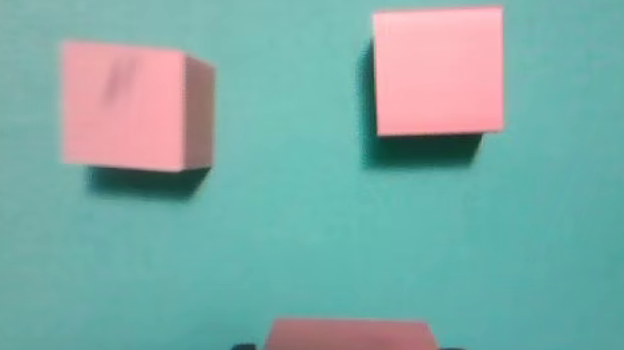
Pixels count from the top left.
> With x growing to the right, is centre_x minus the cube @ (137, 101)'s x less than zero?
no
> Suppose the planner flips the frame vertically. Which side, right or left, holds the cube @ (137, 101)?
left
